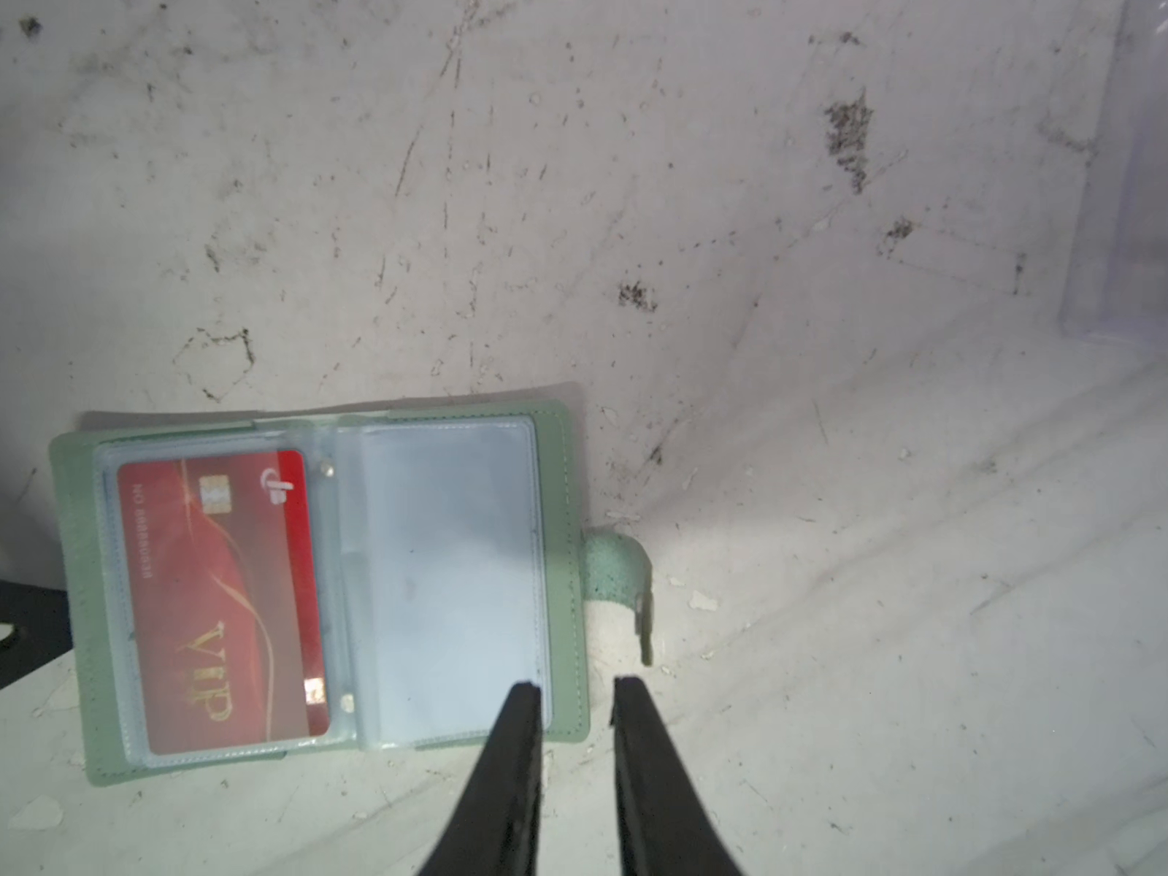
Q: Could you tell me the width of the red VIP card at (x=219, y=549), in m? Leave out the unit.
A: 0.057
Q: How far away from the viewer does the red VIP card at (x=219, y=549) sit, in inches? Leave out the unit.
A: 6.2
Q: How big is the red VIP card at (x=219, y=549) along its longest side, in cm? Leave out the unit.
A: 8.9
